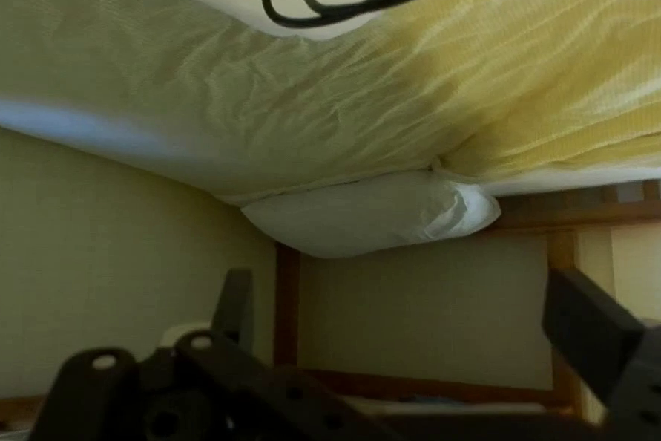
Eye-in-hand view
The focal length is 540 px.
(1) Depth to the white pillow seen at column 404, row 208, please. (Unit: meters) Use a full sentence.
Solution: Looking through the camera, the white pillow seen at column 404, row 208 is about 1.36 m away.
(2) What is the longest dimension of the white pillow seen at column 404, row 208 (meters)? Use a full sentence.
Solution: The span of the white pillow seen at column 404, row 208 along its longest direction is 0.64 m.
